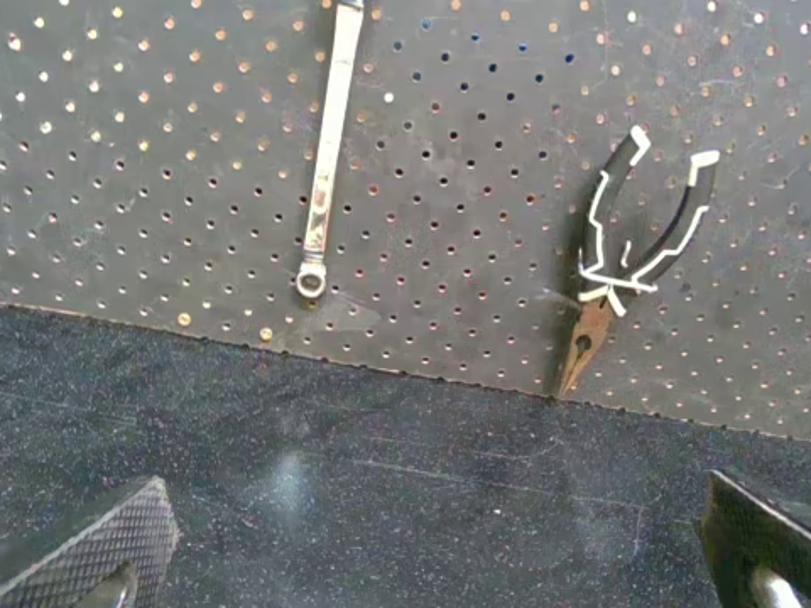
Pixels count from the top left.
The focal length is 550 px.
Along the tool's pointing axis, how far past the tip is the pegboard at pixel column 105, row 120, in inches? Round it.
Approximately 9 in.

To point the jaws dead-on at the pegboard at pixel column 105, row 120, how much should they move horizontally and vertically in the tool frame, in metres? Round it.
Left: 0.19 m, up: 0.03 m.

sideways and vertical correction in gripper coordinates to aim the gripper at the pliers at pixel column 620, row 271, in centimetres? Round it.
Right: 10 cm, down: 6 cm.

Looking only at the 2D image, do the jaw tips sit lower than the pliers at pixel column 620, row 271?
Yes.

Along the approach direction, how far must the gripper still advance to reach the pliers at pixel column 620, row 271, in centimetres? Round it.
Approximately 25 cm.

